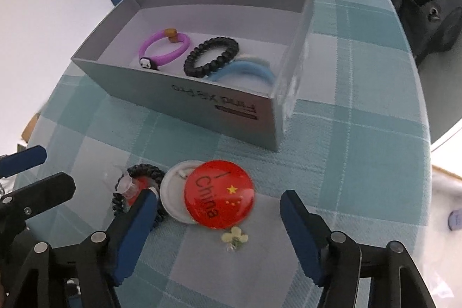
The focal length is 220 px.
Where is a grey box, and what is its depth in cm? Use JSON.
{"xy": [267, 17], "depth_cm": 15.0}
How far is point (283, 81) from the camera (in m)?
0.090
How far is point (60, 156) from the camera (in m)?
0.194
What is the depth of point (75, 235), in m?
0.150
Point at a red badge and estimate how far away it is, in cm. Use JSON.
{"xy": [218, 189], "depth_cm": 12.4}
